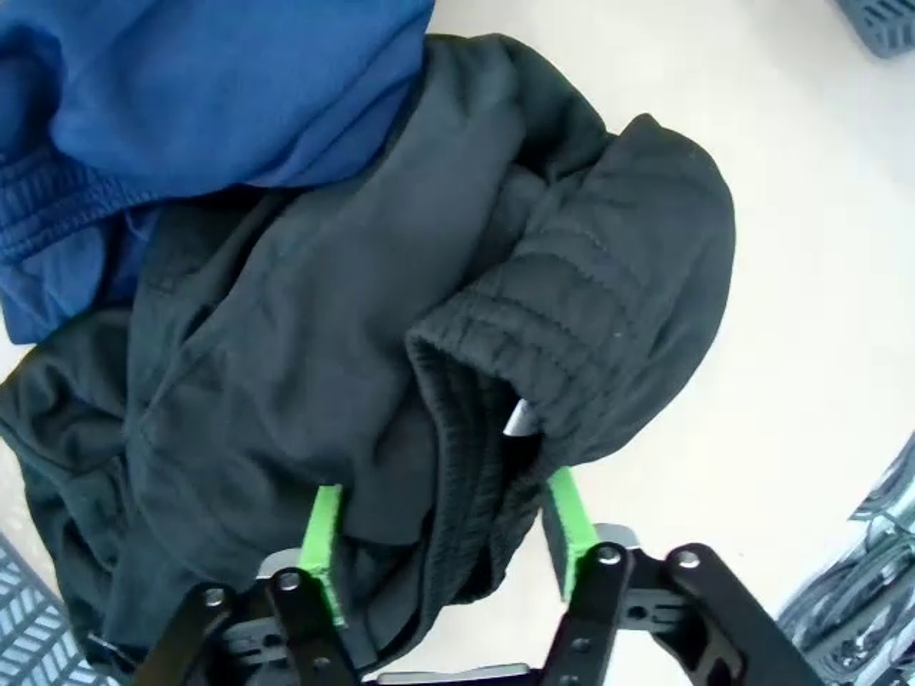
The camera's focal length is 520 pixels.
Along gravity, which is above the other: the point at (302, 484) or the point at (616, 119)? the point at (302, 484)
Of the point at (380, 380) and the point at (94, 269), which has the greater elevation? the point at (380, 380)
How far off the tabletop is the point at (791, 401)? approx. 0.0 cm
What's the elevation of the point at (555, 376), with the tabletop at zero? approx. 9.2 cm
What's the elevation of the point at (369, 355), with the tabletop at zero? approx. 7.6 cm
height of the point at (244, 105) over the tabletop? approx. 8.1 cm
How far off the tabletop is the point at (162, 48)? approx. 9.1 cm
